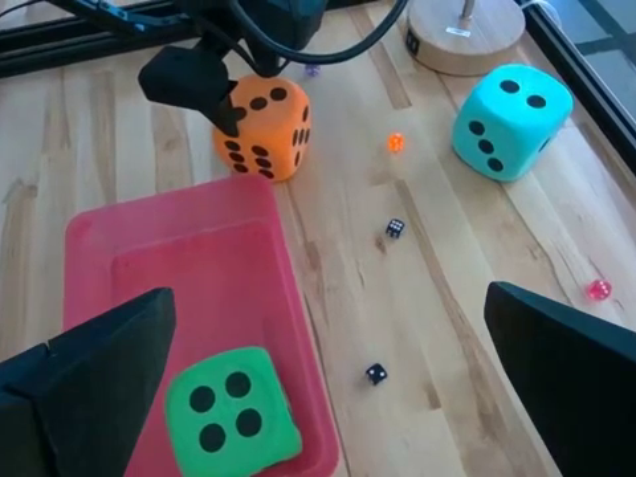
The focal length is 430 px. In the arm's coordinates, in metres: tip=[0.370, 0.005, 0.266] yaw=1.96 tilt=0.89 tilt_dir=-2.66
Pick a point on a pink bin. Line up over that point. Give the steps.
Pink bin: at (191, 240)
Where the gripper would land: (353, 432)
Error right in the picture ≈ -0.152 m
Error up in the picture ≈ 0.180 m
Picture right, in the arm's axes = (cos(yaw), sin(yaw)) = (cos(1.96), sin(1.96)) = (-0.379, 0.925)
Picture up, in the arm's axes = (-sin(yaw), cos(yaw)) = (-0.925, -0.379)
Move = error right * picture right + error up * picture up = -0.152 * (-0.379, 0.925) + 0.180 * (-0.925, -0.379) = (-0.109, -0.209) m
New position = tip + move = (0.370, 0.005) + (-0.109, -0.209) = (0.261, -0.204) m
Distance to move = sqrt((-0.109)^2 + (-0.209)^2) = 0.236 m
Lined up already (within 0.02 m)? 0.236 >= 0.02, so no
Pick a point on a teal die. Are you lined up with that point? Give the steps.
Teal die: at (518, 105)
Where the gripper would land: (353, 432)
Error right in the picture ≈ 0.169 m
Error up in the picture ≈ 0.264 m
Picture right, in the arm's axes = (cos(yaw), sin(yaw)) = (cos(1.96), sin(1.96)) = (-0.379, 0.925)
Picture up, in the arm's axes = (-sin(yaw), cos(yaw)) = (-0.925, -0.379)
Move = error right * picture right + error up * picture up = 0.169 * (-0.379, 0.925) + 0.264 * (-0.925, -0.379) = (-0.308, 0.056) m
New position = tip + move = (0.370, 0.005) + (-0.308, 0.056) = (0.062, 0.061) m
Distance to move = sqrt((-0.308)^2 + 0.056^2) = 0.313 m
Lined up (within 0.02 m)? 0.313 >= 0.02, so no
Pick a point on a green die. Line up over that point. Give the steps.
Green die: at (236, 436)
Where the gripper would land: (353, 432)
Error right in the picture ≈ -0.074 m
Error up in the picture ≈ -0.010 m
Picture right, in the arm's axes = (cos(yaw), sin(yaw)) = (cos(1.96), sin(1.96)) = (-0.379, 0.925)
Picture up, in the arm's axes = (-sin(yaw), cos(yaw)) = (-0.925, -0.379)
Move = error right * picture right + error up * picture up = -0.074 * (-0.379, 0.925) + (-0.010) * (-0.925, -0.379) = (0.037, -0.065) m
New position = tip + move = (0.370, 0.005) + (0.037, -0.065) = (0.407, -0.060) m
Distance to move = sqrt(0.037^2 + (-0.065)^2) = 0.075 m
Lined up already (within 0.02 m)? 0.075 >= 0.02, so no
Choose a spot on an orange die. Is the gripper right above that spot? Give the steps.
Orange die: at (265, 151)
Where the gripper would land: (353, 432)
Error right in the picture ≈ -0.067 m
Error up in the picture ≈ 0.238 m
Picture right, in the arm's axes = (cos(yaw), sin(yaw)) = (cos(1.96), sin(1.96)) = (-0.379, 0.925)
Picture up, in the arm's axes = (-sin(yaw), cos(yaw)) = (-0.925, -0.379)
Move = error right * picture right + error up * picture up = -0.067 * (-0.379, 0.925) + 0.238 * (-0.925, -0.379) = (-0.195, -0.152) m
New position = tip + move = (0.370, 0.005) + (-0.195, -0.152) = (0.175, -0.147) m
Distance to move = sqrt((-0.195)^2 + (-0.152)^2) = 0.247 m
Lined up (within 0.02 m)? 0.247 >= 0.02, so no
